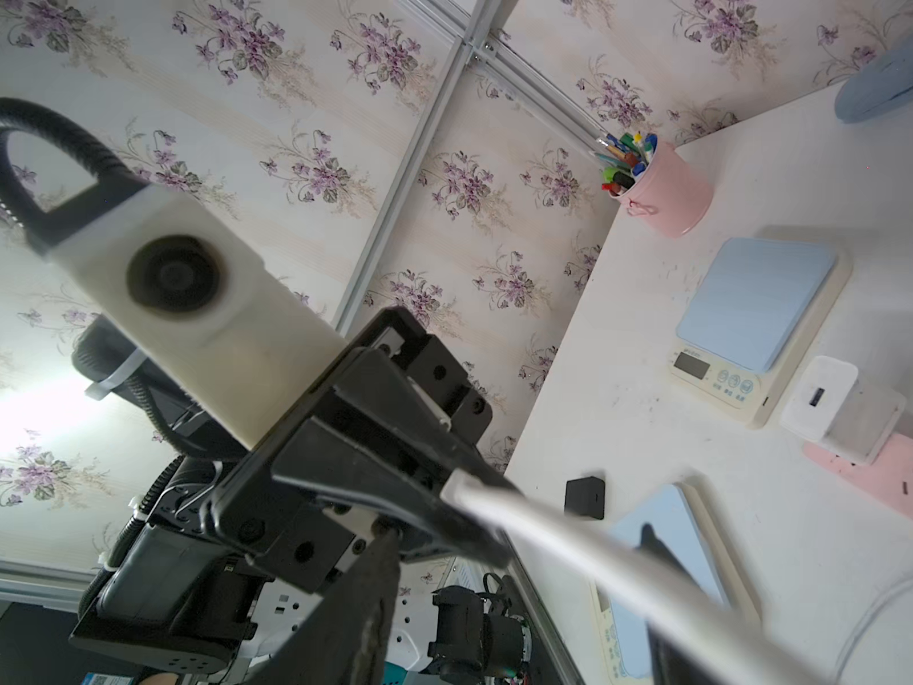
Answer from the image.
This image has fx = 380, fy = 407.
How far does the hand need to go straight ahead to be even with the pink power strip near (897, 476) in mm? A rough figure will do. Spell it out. one hundred twenty-nine millimetres
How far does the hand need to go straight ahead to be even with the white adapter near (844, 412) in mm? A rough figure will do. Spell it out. one hundred forty-one millimetres
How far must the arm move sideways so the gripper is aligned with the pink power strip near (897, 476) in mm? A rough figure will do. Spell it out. right two hundred fifty-four millimetres
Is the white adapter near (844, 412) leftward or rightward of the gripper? right
